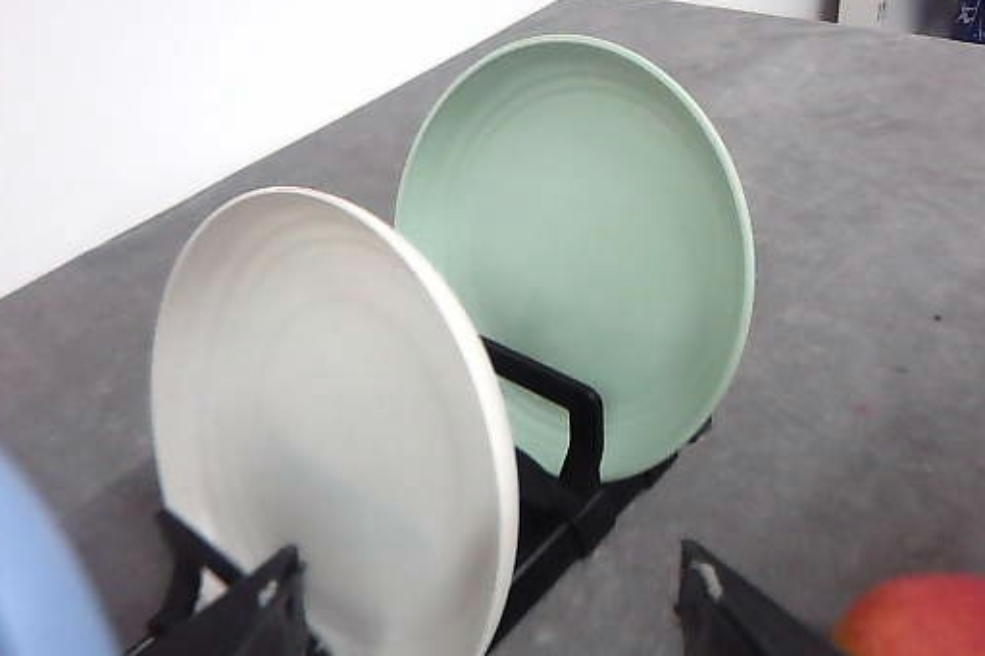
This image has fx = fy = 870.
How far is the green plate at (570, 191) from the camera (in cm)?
40.4
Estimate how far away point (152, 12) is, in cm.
65.8
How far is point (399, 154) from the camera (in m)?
0.744
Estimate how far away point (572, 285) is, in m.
0.427
